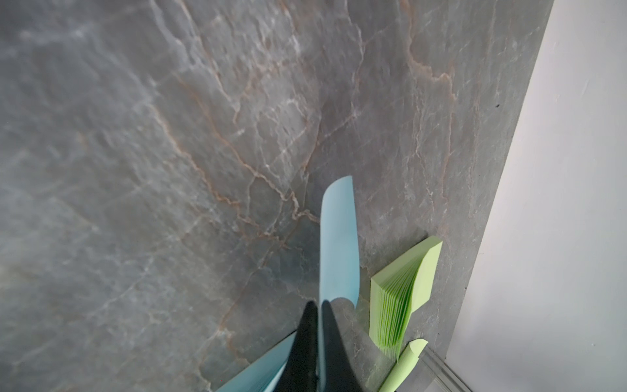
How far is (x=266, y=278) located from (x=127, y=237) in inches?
2.39

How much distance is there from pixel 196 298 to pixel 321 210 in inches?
2.66

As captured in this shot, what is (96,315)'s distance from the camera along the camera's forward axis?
76 millimetres

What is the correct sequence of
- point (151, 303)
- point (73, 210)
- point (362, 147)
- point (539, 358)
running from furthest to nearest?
1. point (539, 358)
2. point (362, 147)
3. point (151, 303)
4. point (73, 210)

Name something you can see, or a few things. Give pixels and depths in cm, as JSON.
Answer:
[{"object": "curled blue page", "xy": [339, 238], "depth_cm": 13.2}]

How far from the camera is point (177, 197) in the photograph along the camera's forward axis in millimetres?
77

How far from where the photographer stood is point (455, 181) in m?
0.195

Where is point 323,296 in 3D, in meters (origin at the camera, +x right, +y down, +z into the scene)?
(0.005, 0.063, 0.141)

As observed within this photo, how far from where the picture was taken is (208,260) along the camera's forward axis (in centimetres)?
9.1

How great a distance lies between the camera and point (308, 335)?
7.3 centimetres

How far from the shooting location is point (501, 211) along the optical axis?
0.920 ft

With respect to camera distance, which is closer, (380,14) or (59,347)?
(59,347)

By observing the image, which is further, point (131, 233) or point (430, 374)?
point (430, 374)

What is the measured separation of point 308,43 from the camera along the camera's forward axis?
0.083m

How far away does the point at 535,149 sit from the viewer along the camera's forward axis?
0.234m

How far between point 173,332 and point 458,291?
379mm

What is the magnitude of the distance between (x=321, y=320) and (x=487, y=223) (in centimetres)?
31.8

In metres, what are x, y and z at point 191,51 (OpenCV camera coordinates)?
(-0.037, -0.038, 0.065)
